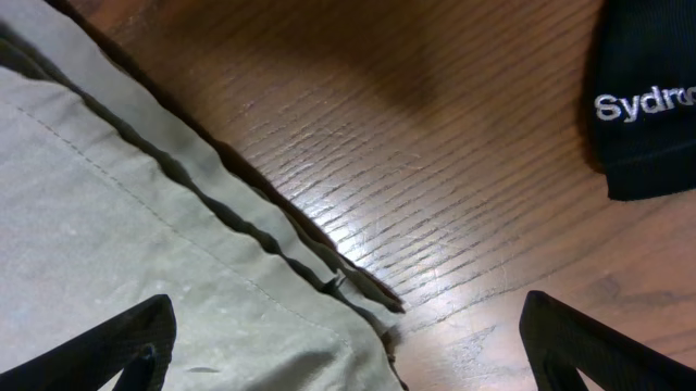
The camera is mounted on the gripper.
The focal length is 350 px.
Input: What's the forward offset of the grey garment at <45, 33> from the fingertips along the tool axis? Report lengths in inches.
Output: 2.1 inches
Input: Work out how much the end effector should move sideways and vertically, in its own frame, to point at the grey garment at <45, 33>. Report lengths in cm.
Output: Left: 9.8 centimeters and up: 7.2 centimeters
